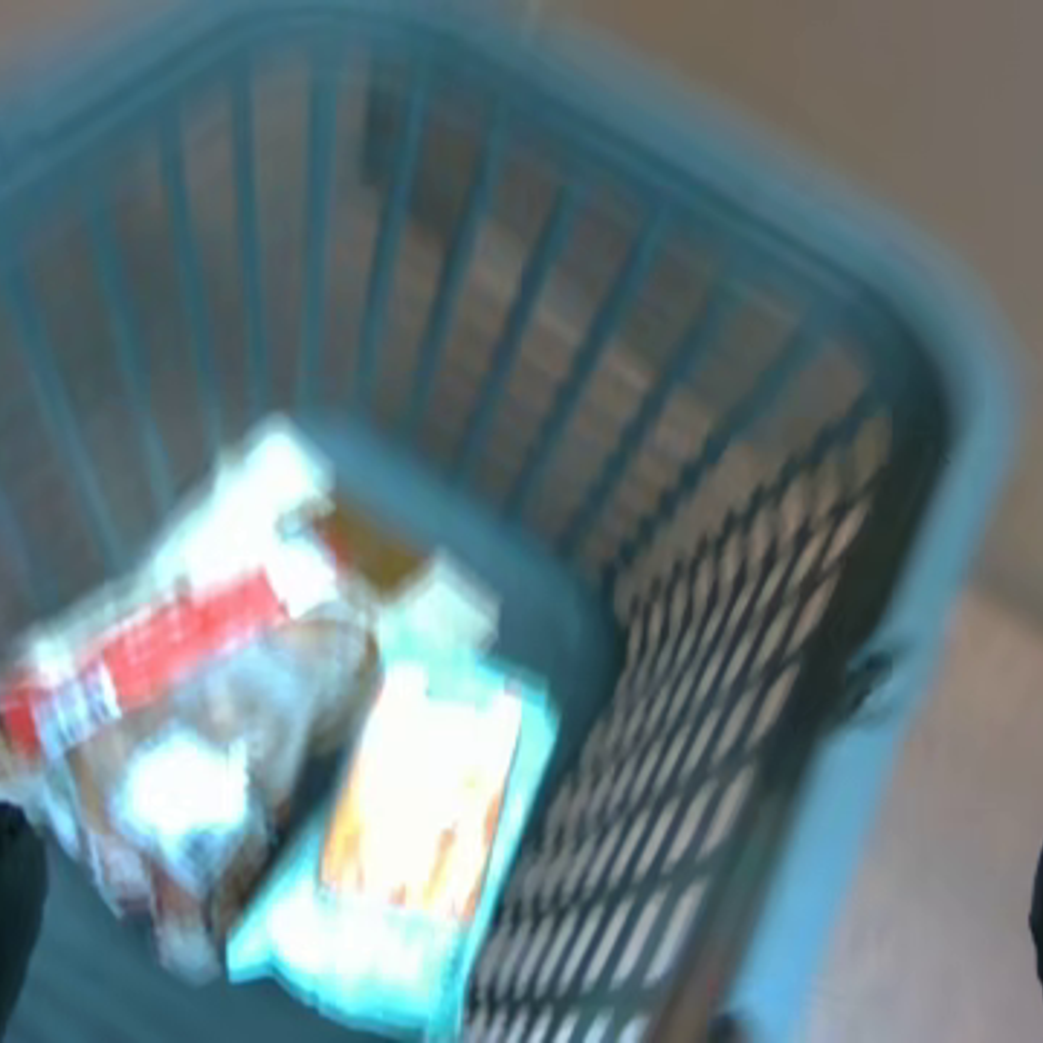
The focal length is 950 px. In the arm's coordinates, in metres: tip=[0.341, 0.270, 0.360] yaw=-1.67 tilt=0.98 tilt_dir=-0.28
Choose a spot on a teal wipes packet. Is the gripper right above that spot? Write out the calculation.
Teal wipes packet: at (363, 928)
Spot straight below the gripper: (314, 972)
Offset right in the picture ≈ 0.013 m
Offset up in the picture ≈ 0.012 m
Picture right, in the arm's axes = (cos(yaw), sin(yaw)) = (cos(-1.67), sin(-1.67)) = (-0.099, -0.995)
Picture up, in the arm's axes = (-sin(yaw), cos(yaw)) = (0.995, -0.099)
Move = offset right × picture right + offset up × picture up = 0.013 × (-0.099, -0.995) + 0.012 × (0.995, -0.099) = (0.011, -0.014) m
New position = tip + move = (0.341, 0.270) + (0.011, -0.014) = (0.352, 0.256) m
Distance to move = √(0.011² + (-0.014)²) = 0.018 m
Lined up (within 0.02 m)? 0.018 < 0.02, so yes
